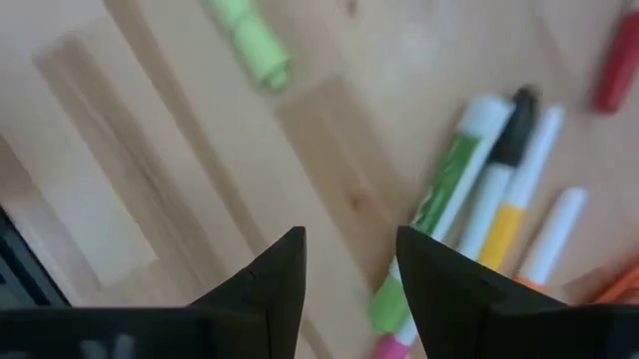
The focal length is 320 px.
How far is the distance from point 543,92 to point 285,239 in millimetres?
147

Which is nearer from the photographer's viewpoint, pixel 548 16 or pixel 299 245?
pixel 299 245

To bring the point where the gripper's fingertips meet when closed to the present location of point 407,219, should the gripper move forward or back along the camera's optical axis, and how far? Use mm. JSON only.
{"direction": "forward", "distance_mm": 55}

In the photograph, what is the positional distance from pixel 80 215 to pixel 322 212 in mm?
122

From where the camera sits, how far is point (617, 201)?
0.164 metres

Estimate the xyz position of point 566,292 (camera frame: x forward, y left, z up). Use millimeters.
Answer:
(171, -131, -60)

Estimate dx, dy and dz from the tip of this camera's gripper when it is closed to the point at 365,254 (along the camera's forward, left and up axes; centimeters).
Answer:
(5.7, -1.3, -1.9)

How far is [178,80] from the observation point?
153 millimetres

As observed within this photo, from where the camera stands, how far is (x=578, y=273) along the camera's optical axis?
169mm

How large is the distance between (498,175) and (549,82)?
0.174 ft

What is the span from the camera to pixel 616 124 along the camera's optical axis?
159 millimetres

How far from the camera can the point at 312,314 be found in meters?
0.170

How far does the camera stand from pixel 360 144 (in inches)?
6.23

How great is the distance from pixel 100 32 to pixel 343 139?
12.4cm

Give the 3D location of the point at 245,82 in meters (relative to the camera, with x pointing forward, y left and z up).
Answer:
(0.153, 0.035, 0.047)

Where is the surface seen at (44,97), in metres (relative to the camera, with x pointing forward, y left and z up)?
(0.153, 0.131, 0.040)

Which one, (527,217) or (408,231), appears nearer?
(408,231)

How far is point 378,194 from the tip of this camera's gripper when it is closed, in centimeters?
5.7

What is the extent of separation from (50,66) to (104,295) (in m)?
0.116

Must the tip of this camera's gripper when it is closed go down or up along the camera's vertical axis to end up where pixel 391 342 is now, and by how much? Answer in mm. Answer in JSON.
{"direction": "down", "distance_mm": 65}

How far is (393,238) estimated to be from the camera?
0.165 metres

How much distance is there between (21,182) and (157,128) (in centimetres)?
7.4

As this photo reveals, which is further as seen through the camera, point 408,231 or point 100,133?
point 100,133

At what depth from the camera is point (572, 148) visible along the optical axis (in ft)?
0.525

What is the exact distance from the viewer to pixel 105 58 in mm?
151
